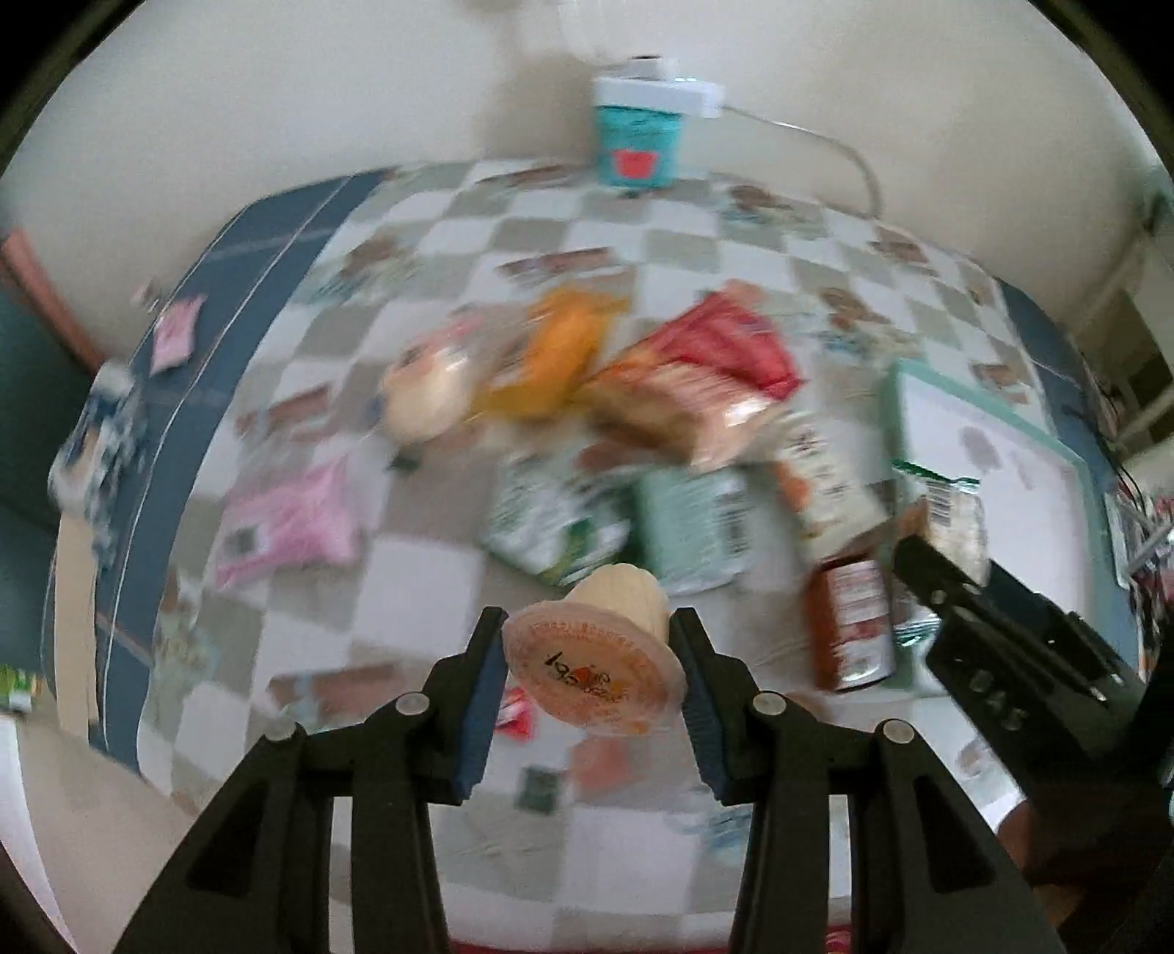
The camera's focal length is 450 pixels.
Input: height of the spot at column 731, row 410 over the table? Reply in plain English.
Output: Its height is 4.4 centimetres.
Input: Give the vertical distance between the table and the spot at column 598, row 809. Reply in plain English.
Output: Its height is 0.0 centimetres.
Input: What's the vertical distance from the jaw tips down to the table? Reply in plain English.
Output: I'd estimate 9.4 centimetres.
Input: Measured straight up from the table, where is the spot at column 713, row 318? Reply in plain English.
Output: It's 3.9 centimetres up.
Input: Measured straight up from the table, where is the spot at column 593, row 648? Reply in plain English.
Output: Its height is 12.7 centimetres.
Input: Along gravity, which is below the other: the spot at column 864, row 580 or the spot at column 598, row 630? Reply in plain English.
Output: It's the spot at column 864, row 580.
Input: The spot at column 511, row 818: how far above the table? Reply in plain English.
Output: It's 0.0 centimetres up.
